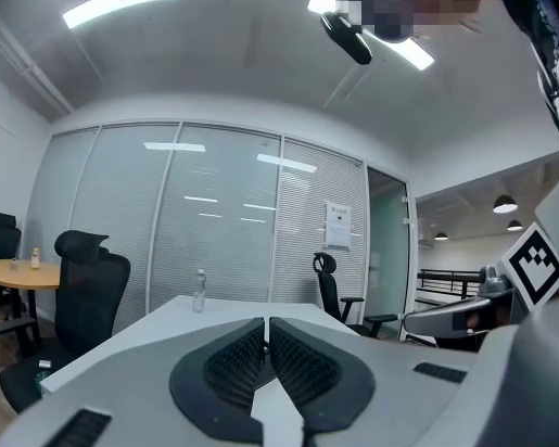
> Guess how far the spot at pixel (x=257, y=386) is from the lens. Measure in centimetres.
Approx. 29 cm
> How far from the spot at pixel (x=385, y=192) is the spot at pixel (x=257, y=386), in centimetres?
Approx. 274 cm
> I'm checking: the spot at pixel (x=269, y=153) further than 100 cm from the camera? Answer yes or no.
Yes
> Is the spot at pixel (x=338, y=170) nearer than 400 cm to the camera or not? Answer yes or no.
Yes
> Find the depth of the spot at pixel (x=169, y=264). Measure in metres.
Approx. 1.18 m
